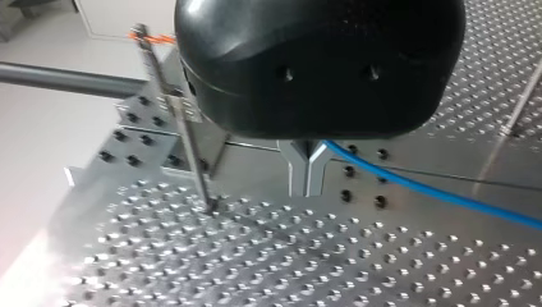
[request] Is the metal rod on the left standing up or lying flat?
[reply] The rod on the left is standing up from the metal surface.
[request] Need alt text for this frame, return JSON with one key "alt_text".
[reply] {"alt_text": "Wrist camera view of a black rounded housing above a metal surface covered in small holes, with thin metal rods and a blue cable"}
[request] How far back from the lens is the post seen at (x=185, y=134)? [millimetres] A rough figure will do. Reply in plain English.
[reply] It's 282 millimetres away.
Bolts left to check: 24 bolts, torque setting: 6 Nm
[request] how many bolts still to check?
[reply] 24 bolts
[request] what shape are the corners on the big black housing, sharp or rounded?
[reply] Rounded
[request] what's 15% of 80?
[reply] 12
